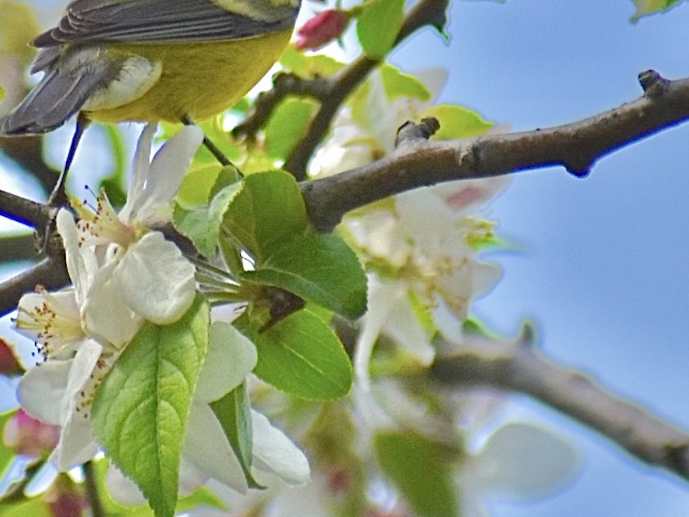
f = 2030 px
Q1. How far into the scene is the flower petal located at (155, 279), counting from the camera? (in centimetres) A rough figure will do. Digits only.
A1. 41

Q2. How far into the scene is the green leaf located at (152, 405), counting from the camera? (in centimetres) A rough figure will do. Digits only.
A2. 40

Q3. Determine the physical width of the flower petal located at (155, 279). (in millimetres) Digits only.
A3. 16

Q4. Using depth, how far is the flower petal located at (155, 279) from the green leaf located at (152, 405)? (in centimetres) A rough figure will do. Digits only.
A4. 3

